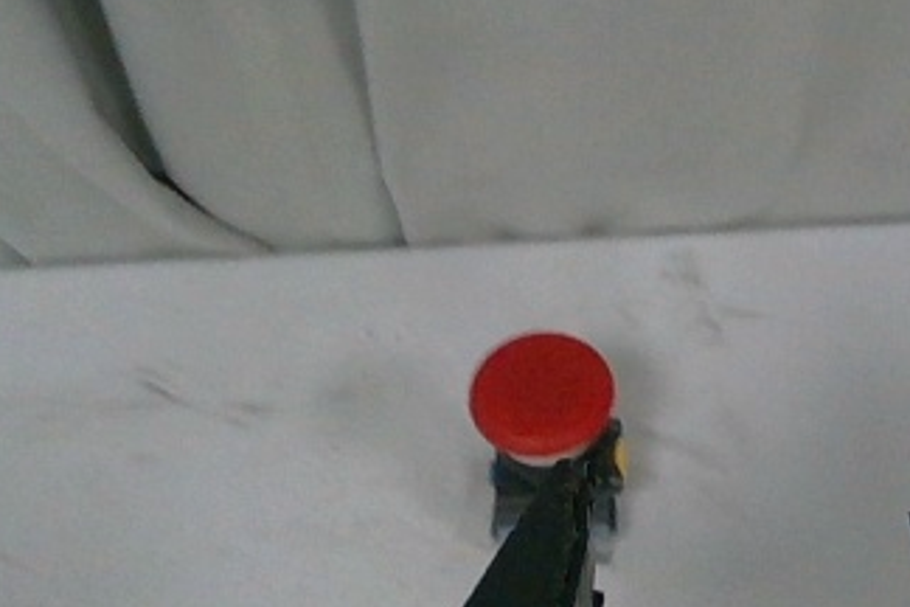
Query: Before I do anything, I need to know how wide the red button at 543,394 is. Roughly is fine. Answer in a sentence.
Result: In reality, the red button at 543,394 is 38 mm wide.
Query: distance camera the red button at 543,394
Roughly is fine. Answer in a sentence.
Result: The photo places the red button at 543,394 at a depth of 300 mm.
